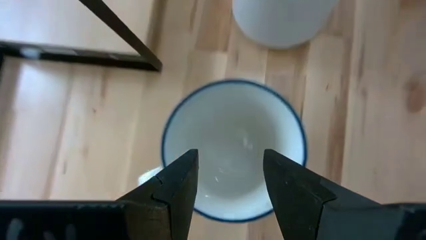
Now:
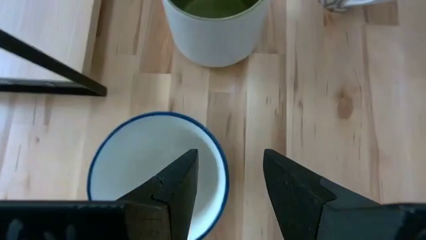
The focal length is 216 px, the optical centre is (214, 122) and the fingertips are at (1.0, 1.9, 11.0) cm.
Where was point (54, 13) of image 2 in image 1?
out of view
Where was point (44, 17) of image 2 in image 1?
out of view
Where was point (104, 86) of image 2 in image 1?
[160, 61]
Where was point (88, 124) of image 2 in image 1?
[142, 99]
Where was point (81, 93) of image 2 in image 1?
[137, 67]
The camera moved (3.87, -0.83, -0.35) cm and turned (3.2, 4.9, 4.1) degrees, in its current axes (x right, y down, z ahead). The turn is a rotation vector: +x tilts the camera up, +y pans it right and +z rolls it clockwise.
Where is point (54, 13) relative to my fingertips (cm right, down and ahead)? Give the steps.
Same point in image 1: out of view, so can't triangulate
Depth ≈ 21.4 cm
Right of the camera ≈ -16.0 cm
Down from the camera ≈ -10.9 cm
From the fingertips = (right, down, depth) - fingertips = (-16.0, -10.9, 21.4) - (1.0, 1.9, 11.0) = (-17.0, -12.8, 10.4) cm
If I closed now, would that point be between the fingertips? no
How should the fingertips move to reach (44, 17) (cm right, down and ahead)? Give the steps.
Same point in image 1: out of view, so can't triangulate
Depth ≈ 21.4 cm
Right of the camera ≈ -17.1 cm
Down from the camera ≈ -10.5 cm
From the fingertips = (right, down, depth) - fingertips = (-17.1, -10.5, 21.4) - (1.0, 1.9, 11.0) = (-18.1, -12.4, 10.4) cm
If I closed now, would that point be between the fingertips? no
